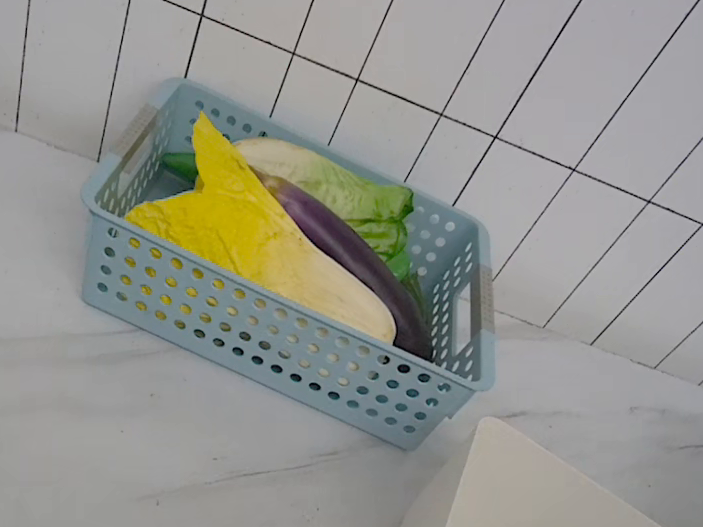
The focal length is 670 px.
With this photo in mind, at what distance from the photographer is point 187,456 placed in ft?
1.322

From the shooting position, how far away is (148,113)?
0.508 meters

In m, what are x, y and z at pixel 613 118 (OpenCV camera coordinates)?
(0.204, -0.103, 0.636)

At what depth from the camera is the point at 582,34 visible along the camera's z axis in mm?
598

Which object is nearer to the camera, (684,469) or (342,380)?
(342,380)

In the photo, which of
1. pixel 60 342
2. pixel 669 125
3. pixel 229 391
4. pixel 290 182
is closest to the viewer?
pixel 60 342

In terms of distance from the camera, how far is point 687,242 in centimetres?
70.8

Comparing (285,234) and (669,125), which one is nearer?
(285,234)

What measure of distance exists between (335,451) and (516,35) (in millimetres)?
334

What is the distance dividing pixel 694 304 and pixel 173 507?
574mm

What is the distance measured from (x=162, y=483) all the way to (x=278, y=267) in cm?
15.5

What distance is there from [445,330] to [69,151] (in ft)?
1.181

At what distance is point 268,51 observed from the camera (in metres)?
0.572

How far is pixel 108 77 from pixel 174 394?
0.277 meters

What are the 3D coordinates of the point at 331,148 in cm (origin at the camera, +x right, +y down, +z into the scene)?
(-2.2, -8.9, 62.2)

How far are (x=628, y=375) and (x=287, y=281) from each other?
0.415 metres

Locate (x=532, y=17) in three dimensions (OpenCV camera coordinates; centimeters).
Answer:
(12.7, -16.7, 58.6)

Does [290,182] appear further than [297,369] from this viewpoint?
Yes

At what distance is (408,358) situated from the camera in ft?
1.454

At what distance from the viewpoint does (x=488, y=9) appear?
57.9 cm

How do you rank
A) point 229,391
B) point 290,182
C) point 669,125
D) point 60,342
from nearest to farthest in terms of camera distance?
1. point 60,342
2. point 229,391
3. point 290,182
4. point 669,125

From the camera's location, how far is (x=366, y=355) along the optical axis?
45.1 cm

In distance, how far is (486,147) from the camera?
0.639 metres
